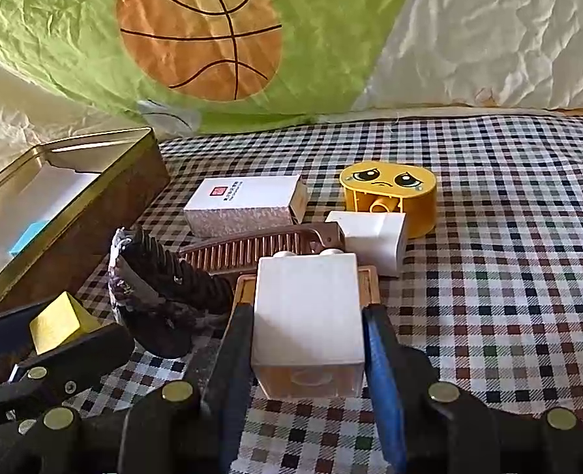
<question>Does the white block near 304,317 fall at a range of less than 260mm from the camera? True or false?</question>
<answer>True</answer>
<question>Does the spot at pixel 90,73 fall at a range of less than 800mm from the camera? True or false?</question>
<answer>True</answer>
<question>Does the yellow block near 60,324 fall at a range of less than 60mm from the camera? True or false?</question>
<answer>False</answer>
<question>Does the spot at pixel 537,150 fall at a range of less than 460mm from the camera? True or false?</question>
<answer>True</answer>
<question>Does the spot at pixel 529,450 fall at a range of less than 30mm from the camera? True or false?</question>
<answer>False</answer>
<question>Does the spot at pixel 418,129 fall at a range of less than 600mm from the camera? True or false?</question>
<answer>True</answer>
